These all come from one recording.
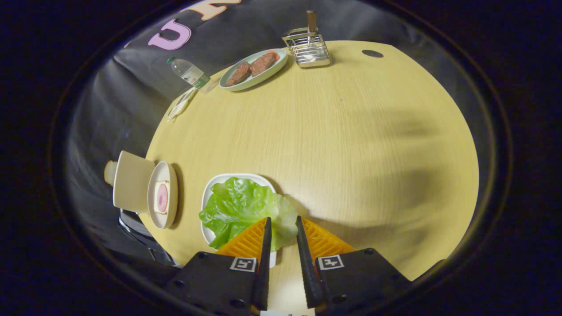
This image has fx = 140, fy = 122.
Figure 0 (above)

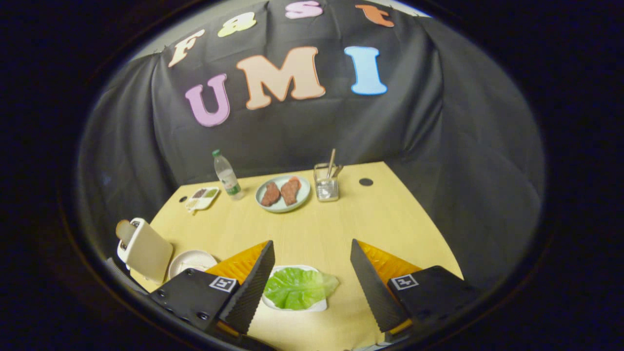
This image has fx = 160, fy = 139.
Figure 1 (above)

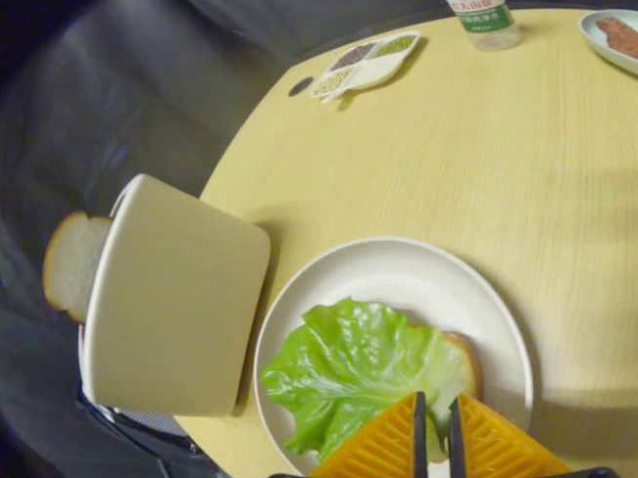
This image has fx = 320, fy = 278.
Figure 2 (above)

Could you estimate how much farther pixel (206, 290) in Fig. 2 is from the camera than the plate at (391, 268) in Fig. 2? 69 mm
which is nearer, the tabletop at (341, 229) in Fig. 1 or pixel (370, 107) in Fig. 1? The tabletop at (341, 229) in Fig. 1
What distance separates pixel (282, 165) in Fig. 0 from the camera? 200 mm
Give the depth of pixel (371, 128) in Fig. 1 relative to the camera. 703 mm
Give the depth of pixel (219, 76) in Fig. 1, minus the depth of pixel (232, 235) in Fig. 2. 190 mm
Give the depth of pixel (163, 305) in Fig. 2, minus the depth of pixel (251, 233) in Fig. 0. 144 mm
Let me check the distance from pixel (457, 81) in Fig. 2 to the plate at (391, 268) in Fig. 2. 253 mm
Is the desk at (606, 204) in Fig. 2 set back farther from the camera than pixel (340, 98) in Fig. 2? No
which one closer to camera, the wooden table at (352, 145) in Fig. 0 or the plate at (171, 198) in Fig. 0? The wooden table
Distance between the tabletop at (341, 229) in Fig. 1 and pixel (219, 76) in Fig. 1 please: 931 mm
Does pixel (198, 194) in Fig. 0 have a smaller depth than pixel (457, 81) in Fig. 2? Yes
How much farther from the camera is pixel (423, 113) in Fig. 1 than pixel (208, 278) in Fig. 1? 562 mm
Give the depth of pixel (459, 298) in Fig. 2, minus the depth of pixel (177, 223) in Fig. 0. -75 mm
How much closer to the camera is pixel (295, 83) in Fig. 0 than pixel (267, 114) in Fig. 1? 395 mm
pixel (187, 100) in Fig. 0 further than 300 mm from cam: Yes
